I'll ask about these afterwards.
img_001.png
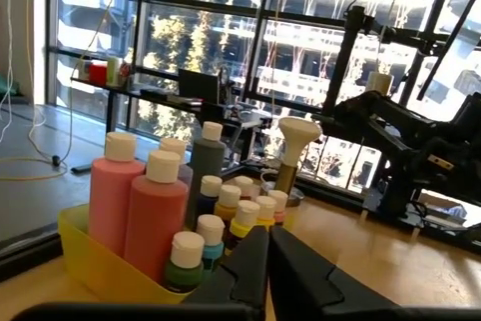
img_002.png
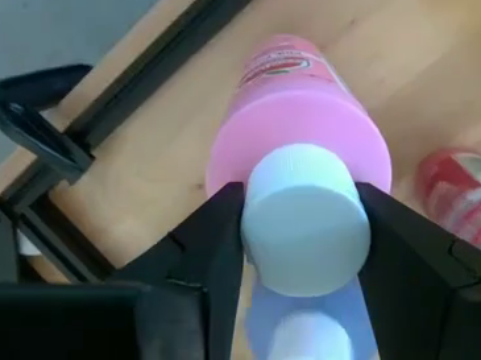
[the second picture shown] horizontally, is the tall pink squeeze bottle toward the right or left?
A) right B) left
A)
